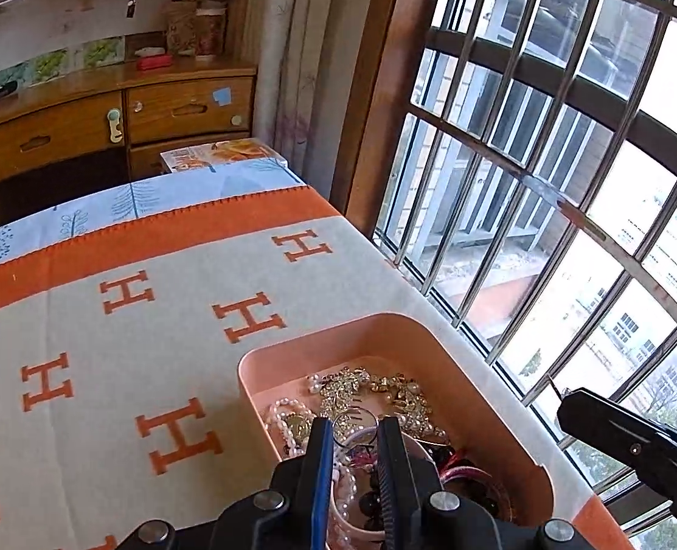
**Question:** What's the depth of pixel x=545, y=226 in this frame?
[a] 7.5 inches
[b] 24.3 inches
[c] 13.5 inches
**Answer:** [b] 24.3 inches

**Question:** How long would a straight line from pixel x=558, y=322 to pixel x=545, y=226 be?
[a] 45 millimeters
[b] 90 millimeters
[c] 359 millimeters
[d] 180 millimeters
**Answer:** [d] 180 millimeters

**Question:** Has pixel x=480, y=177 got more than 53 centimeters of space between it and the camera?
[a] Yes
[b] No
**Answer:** [a] Yes

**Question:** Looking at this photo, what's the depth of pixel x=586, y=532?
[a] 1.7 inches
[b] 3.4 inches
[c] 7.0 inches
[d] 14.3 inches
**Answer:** [c] 7.0 inches

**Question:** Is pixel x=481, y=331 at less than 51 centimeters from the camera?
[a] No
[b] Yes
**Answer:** [a] No

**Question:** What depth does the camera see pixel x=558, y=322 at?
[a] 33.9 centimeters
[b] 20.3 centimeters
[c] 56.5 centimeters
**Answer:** [c] 56.5 centimeters

